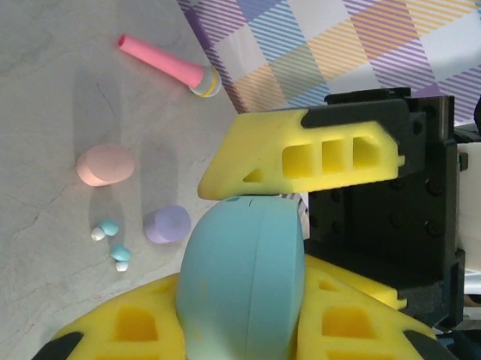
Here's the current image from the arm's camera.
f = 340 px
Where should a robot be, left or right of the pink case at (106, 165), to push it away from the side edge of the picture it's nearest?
Left
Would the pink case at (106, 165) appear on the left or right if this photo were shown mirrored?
Right
